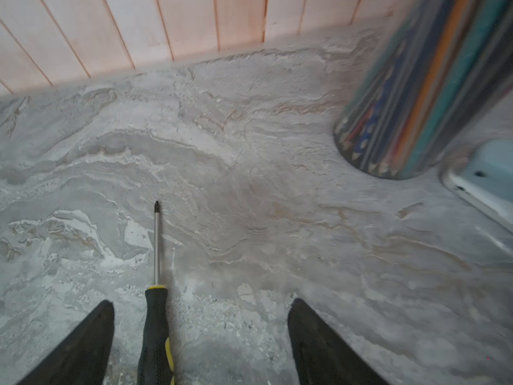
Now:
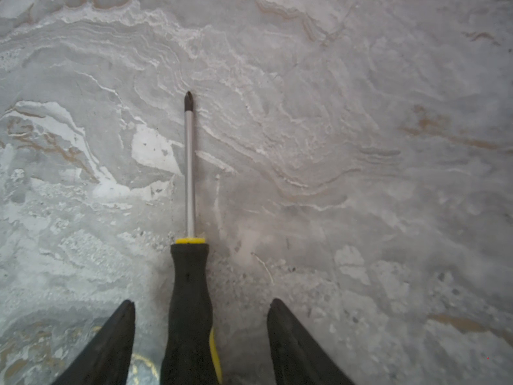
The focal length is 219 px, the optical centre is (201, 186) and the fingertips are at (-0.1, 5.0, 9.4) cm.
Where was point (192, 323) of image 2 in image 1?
[154, 332]
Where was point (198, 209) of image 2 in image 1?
[162, 268]
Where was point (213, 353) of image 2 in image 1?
[167, 353]
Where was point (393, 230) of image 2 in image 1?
[266, 272]
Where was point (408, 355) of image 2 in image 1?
[278, 344]
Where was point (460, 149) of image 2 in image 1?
[295, 224]
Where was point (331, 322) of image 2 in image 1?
[237, 330]
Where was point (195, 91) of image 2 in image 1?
[160, 200]
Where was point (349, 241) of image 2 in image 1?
[244, 280]
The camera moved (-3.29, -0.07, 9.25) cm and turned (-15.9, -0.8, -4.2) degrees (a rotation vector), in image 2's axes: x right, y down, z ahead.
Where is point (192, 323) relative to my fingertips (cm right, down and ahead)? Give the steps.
In image 1: (154, 332)
Lens distortion: small, but non-square pixels can throw off triangulation
Depth ~ 8.7 cm
Right of the camera ~ -0.4 cm
Down from the camera ~ 5.1 cm
Offset = (right, down, depth) - fingertips = (-0.4, 5.1, 8.7) - (-0.1, 5.0, 9.4) = (-0.3, 0.1, -0.7) cm
Between the fingers? yes
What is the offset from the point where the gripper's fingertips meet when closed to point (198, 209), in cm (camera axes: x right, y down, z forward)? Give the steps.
In image 1: (162, 268)
Lens distortion: small
With the camera's turn undone = (162, 268) rotated by (15.9, 0.8, 4.2) degrees = (164, 201)
Shift in x = 164 - 198 = -34 px
Pixels from centre = 164 - 201 = -37 px
Depth = (focal length * move right - pixels from centre * move ahead) / shift = (219 * (-3.29) - (-37) * 9.25) / (-34) = (-720.51 - (-342.25)) / (-34) = -378.26 / (-34) = 11.1 cm
Right of the camera = (x - centre x) * depth / focal length = (198 - 201) * 11.1 / 219 = -0.2 cm
Down from the camera = (y - centre y) * depth / focal length = (209 - 186) * 11.1 / 219 = 1.2 cm
Offset = (right, down, depth) - fingertips = (-0.2, 1.2, 11.1) - (-0.1, 5.0, 9.4) = (-0.1, -3.8, 1.7) cm
Between the fingers? no
